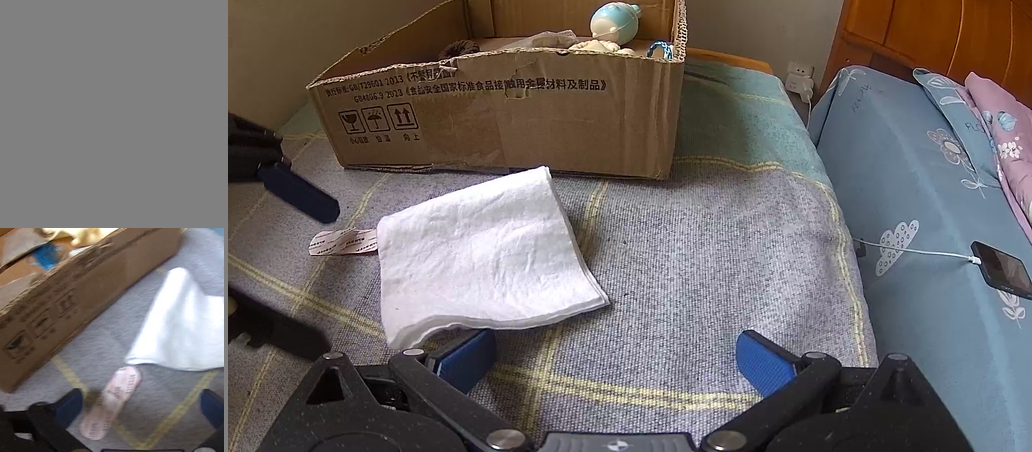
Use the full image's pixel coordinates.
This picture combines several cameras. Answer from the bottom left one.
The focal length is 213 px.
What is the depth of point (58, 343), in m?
0.180
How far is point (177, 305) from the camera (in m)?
0.184
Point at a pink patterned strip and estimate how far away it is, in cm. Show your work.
Location: (112, 402)
Edge pixels: (99, 395), (121, 409)
Size in pixels = sqrt((121 - 99)**2 + (409 - 395)**2) = 26 px
True size ~ 2.1 cm
Distance from the camera = focal length * true size / size in pixels = 213 * 2.1 / 26 = 17.2 cm
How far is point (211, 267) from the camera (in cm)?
25.7
